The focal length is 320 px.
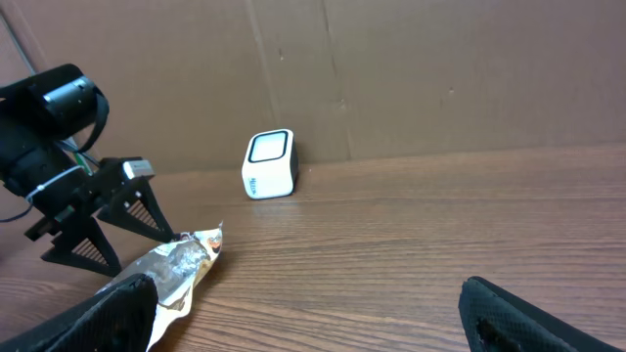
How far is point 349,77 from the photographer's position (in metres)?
0.588

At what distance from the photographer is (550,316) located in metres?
0.067

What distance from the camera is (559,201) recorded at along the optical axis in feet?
1.307

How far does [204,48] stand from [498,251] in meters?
0.630

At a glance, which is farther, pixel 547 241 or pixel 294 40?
pixel 294 40

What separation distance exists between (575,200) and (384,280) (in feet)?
0.885

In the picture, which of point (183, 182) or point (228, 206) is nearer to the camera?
point (228, 206)

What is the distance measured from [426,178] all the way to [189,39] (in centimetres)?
54.7

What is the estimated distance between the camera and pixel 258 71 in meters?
0.641

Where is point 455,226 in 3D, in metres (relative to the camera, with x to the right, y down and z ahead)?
(0.184, 0.065, 0.400)

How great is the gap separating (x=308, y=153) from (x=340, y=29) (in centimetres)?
25.5

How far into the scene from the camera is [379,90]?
58.2 centimetres

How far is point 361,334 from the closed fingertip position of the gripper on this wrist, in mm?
231

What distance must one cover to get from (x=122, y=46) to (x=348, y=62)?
0.529m

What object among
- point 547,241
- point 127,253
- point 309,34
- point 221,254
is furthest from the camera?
point 309,34

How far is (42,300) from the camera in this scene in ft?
1.444

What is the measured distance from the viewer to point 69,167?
0.347 m

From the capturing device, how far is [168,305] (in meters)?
0.360

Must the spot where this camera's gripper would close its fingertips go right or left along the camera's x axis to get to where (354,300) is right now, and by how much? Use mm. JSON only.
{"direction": "right", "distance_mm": 46}

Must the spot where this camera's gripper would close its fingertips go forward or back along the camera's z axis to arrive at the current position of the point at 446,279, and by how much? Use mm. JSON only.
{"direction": "forward", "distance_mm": 232}

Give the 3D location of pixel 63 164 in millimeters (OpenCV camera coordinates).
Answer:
(-269, -11, 342)

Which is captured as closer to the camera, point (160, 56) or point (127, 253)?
point (127, 253)

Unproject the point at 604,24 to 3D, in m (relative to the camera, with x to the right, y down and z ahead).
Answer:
(0.413, -0.210, 0.442)

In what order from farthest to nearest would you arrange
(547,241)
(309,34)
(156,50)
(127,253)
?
1. (156,50)
2. (309,34)
3. (127,253)
4. (547,241)

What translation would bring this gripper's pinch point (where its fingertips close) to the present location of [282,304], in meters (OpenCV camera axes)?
(-0.030, 0.106, 0.249)

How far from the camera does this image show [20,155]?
0.319 meters

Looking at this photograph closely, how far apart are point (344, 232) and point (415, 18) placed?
361 mm
